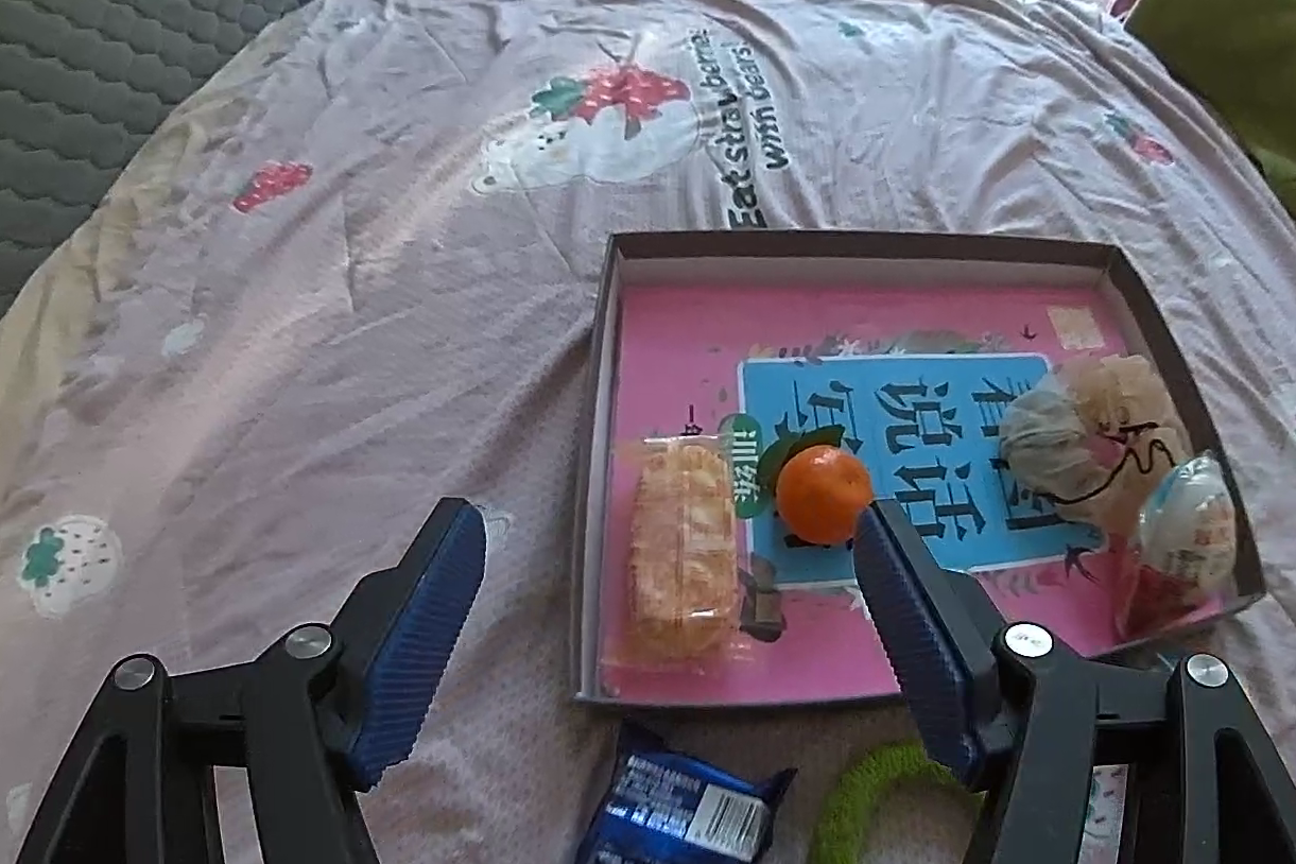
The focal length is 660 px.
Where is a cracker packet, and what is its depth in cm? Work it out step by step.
Location: (684, 555)
Edges: (624, 555), (747, 555)
Apparent span = 747 - 624 = 123 px
Physical span ≈ 4.5 cm
Distance = focal length × physical span / apparent span = 660 × 4.5 / 123 = 24.1 cm
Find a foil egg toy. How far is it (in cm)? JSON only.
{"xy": [1186, 545], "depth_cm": 18.7}
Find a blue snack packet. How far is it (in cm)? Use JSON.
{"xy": [676, 821], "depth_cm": 16.9}
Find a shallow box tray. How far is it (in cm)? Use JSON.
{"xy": [862, 244], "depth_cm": 33.6}
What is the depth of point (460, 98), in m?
0.47
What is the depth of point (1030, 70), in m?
0.51
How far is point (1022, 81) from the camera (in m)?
0.49
